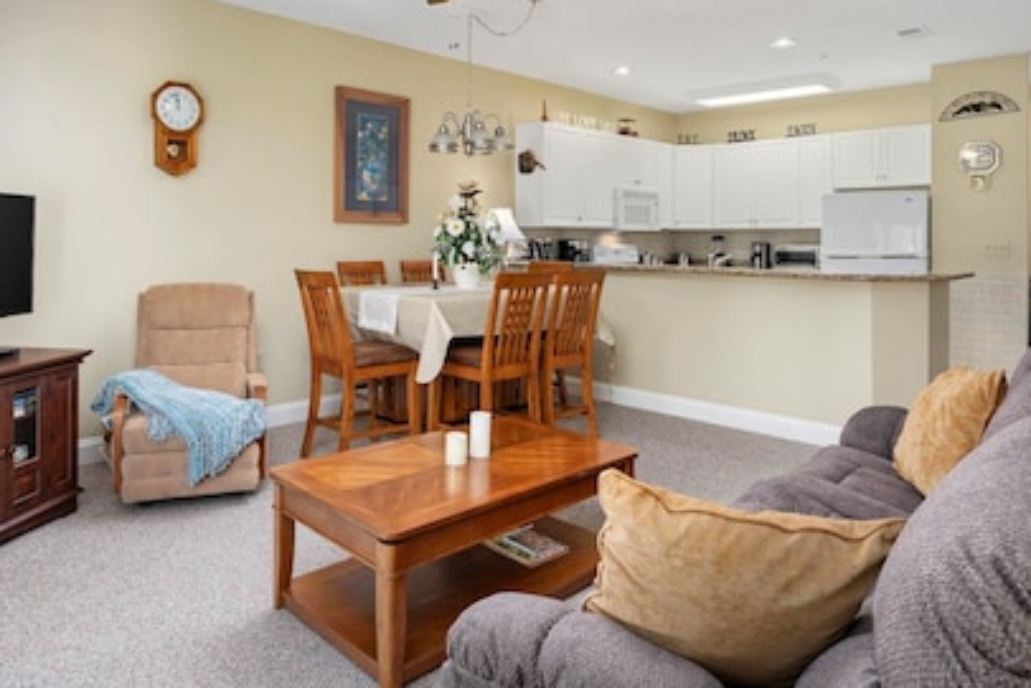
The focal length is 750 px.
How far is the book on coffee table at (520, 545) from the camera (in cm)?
260.9
